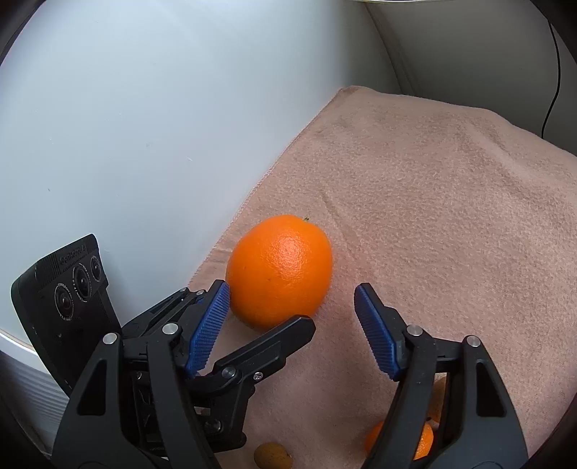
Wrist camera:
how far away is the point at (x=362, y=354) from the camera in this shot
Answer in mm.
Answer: about 111 mm
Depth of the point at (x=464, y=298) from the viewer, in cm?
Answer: about 9.1 cm
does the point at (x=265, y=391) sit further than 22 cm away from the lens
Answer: no
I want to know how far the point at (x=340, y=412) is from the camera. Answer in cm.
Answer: about 9.7 cm
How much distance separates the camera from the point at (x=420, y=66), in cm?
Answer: about 22.9 cm
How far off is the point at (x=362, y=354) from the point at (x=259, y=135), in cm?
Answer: about 19.8 cm
